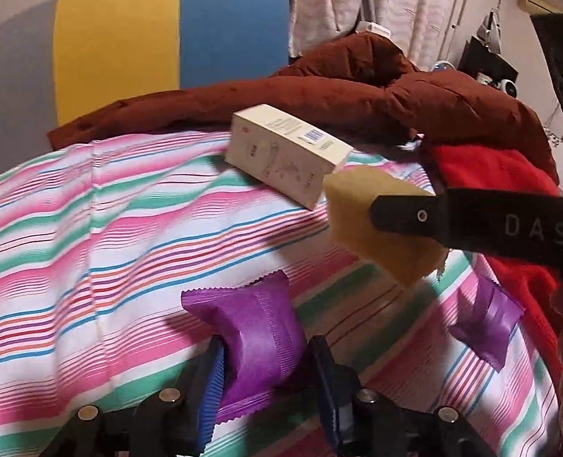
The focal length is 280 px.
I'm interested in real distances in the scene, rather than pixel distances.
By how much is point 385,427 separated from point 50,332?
0.18 m

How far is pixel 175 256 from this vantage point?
16.6 centimetres

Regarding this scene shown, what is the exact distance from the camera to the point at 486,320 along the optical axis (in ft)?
0.49

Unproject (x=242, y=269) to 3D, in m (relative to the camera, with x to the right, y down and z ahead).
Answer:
(-0.025, 0.026, 0.172)

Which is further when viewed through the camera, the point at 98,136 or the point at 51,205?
the point at 98,136

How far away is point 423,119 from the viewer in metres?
0.31

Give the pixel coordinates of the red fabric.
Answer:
[499,171]

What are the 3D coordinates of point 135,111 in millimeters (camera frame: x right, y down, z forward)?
(-180, -155, 293)

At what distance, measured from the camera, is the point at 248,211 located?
21.8 cm

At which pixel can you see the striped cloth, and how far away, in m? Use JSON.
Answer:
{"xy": [48, 243], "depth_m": 0.163}

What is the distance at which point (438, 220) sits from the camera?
100mm

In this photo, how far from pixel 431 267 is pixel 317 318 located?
73mm

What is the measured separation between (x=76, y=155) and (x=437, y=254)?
35.4cm

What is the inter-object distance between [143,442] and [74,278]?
0.14m

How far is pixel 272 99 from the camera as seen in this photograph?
0.968 ft

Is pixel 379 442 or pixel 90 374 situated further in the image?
pixel 90 374

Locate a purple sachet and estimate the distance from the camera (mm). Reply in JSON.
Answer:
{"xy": [256, 337], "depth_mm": 101}

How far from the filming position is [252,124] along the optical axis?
0.724 ft

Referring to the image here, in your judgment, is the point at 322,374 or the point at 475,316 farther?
the point at 475,316

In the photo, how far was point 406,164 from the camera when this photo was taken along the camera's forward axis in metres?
0.36
